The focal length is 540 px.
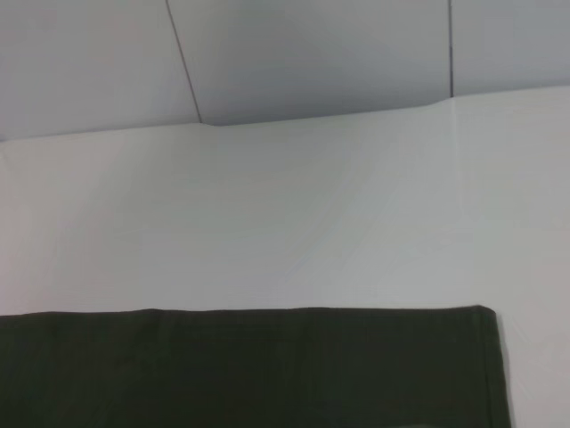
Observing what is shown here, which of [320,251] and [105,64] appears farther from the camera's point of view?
[105,64]

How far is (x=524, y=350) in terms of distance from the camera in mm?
386

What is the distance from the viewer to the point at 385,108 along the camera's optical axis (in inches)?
33.42

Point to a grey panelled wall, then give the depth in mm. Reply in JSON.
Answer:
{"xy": [312, 53], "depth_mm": 813}

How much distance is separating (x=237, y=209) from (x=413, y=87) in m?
0.370

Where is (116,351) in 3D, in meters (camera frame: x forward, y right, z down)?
(0.456, -0.146, 0.114)

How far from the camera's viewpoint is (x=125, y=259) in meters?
0.581

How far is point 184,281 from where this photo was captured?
52.7 cm

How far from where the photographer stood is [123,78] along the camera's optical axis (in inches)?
34.29

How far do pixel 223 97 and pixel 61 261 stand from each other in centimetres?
39.3

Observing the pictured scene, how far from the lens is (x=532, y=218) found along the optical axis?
52.0 cm

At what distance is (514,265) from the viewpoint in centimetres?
46.5

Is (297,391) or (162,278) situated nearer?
(297,391)

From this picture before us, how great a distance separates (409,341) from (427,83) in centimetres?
52.0

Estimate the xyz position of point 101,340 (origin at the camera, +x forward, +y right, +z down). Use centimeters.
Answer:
(47.2, -16.3, 10.7)

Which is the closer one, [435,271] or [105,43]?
[435,271]

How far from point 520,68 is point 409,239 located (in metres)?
0.414

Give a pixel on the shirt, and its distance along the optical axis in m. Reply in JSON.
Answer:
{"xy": [250, 366], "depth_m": 0.415}

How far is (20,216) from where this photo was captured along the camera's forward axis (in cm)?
71.6
